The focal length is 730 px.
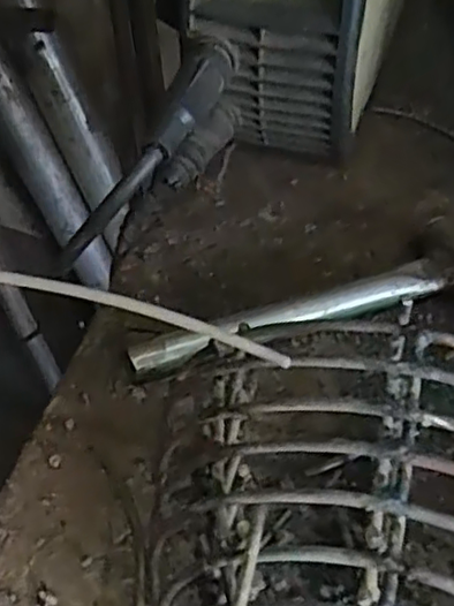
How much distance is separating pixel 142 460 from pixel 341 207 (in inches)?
9.81

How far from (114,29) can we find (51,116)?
0.555ft

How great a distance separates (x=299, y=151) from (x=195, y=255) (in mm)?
128

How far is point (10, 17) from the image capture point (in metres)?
0.958

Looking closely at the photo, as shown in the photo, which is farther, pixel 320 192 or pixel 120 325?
pixel 320 192

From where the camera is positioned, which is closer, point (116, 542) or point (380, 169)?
point (116, 542)

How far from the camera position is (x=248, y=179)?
0.606 m

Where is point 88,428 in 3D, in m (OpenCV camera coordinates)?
(-0.083, 0.073, 0.446)

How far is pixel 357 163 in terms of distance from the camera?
0.586 meters

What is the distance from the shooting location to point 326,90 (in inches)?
20.57

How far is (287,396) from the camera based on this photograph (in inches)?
18.51

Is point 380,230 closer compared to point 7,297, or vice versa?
point 380,230

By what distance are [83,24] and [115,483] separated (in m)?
0.882

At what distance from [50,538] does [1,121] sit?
871 mm

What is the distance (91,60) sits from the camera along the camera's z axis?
45.09 inches

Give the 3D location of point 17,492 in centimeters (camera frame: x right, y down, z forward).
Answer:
(-11.6, 10.4, 42.0)

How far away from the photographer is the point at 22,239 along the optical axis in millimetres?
1500

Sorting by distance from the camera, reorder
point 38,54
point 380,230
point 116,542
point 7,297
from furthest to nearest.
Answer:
point 7,297
point 38,54
point 380,230
point 116,542

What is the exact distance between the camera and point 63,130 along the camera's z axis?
110.9 cm

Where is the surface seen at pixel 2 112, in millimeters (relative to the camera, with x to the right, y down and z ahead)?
(-351, -297, 1104)

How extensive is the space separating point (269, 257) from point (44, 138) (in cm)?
71.3

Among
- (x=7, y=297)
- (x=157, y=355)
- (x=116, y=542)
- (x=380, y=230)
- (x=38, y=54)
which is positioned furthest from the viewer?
(x=7, y=297)

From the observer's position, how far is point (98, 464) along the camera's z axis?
1.419 ft
